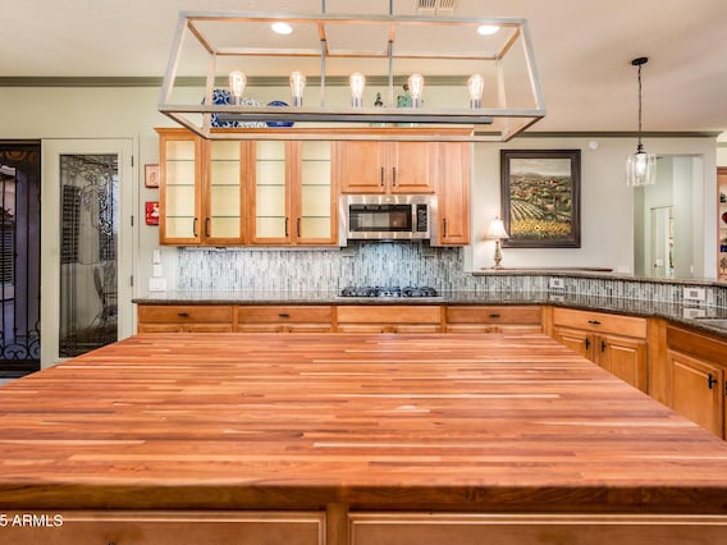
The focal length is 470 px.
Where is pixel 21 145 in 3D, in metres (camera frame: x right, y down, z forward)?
(-3.10, -1.16, 4.37)

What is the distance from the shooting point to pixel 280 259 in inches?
166

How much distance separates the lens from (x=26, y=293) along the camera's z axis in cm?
448

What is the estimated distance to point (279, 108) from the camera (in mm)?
1696

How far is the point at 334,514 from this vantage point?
0.78 m

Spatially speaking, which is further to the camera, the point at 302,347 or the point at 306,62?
the point at 306,62

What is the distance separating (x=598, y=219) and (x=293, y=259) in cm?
441

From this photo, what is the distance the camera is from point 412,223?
3811mm

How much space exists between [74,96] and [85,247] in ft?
4.41

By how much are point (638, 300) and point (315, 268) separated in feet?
8.56

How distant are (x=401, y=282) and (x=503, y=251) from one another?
2.84 m

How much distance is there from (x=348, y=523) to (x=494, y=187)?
6169mm

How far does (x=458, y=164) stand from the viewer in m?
3.84

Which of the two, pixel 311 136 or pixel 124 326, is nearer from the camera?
pixel 311 136

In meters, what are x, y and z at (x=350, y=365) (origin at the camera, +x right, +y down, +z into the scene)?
(-0.04, 0.31, 1.55)

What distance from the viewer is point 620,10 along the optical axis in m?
2.95

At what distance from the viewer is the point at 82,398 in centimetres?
120

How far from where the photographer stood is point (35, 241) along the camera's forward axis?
446 cm

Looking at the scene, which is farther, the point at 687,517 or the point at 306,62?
the point at 306,62

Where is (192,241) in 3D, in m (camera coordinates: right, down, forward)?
(-1.40, -0.26, 3.91)

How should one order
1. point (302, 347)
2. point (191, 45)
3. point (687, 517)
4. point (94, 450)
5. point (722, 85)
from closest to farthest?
point (687, 517) → point (94, 450) → point (302, 347) → point (191, 45) → point (722, 85)

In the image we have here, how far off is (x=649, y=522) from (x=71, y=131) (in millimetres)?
4960

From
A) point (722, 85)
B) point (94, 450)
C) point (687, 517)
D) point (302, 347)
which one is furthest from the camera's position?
point (722, 85)
